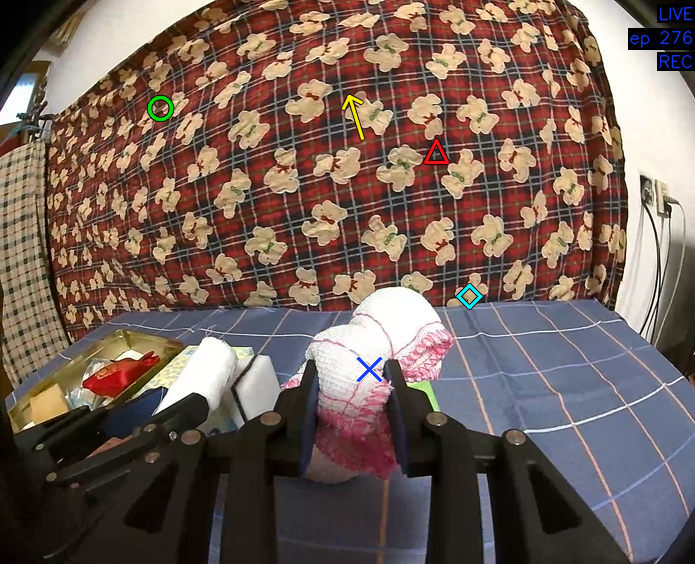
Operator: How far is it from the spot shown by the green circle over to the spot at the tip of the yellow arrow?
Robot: about 42.4 centimeters
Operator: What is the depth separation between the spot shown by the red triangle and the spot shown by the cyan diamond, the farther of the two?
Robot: about 8.3 centimeters
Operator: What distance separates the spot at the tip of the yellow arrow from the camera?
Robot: about 32.4 centimeters
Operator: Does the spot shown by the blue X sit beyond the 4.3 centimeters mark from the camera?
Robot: yes
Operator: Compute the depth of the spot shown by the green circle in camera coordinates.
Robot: about 35.3 centimeters
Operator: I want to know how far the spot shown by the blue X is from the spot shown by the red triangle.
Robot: about 38.9 centimeters
